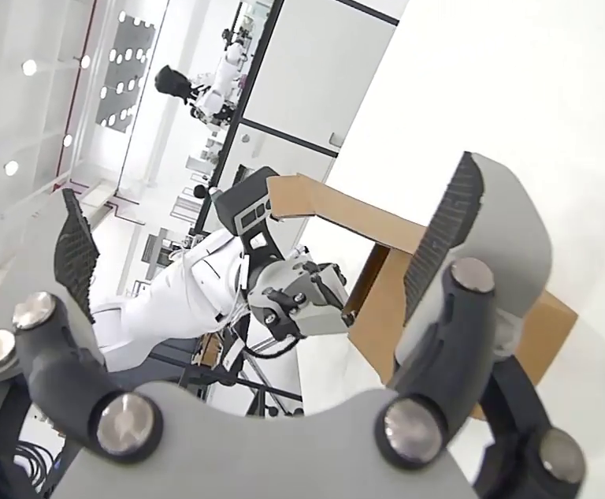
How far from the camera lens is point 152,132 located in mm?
5804

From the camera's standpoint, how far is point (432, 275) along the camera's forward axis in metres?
0.087

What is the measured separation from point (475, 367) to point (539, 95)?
0.940ft

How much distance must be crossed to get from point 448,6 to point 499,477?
533 mm

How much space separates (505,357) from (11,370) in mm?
102

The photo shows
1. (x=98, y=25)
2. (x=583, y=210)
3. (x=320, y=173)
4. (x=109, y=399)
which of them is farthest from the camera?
(x=98, y=25)

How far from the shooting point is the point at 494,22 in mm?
346

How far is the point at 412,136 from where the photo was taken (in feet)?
1.495

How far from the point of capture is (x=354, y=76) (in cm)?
85.4

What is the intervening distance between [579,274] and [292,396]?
5.815 feet

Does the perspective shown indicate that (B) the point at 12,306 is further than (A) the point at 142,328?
No

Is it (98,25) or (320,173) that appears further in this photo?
(98,25)

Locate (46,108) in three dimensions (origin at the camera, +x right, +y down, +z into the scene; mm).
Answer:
(-3712, -1966, 4891)

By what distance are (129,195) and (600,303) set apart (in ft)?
22.420

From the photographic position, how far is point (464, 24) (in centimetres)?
40.0

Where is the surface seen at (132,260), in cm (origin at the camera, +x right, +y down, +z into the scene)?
(-279.4, 18.2, 618.0)

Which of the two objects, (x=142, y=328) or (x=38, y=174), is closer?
(x=142, y=328)

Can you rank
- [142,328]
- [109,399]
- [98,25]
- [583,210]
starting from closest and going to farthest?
[109,399] → [583,210] → [142,328] → [98,25]

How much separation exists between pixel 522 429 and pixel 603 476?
155mm

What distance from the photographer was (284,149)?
94.8 centimetres

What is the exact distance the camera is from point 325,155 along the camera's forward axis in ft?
3.142

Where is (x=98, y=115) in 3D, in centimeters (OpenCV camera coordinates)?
(-341.5, -216.5, 575.0)

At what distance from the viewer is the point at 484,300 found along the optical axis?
7.8 cm
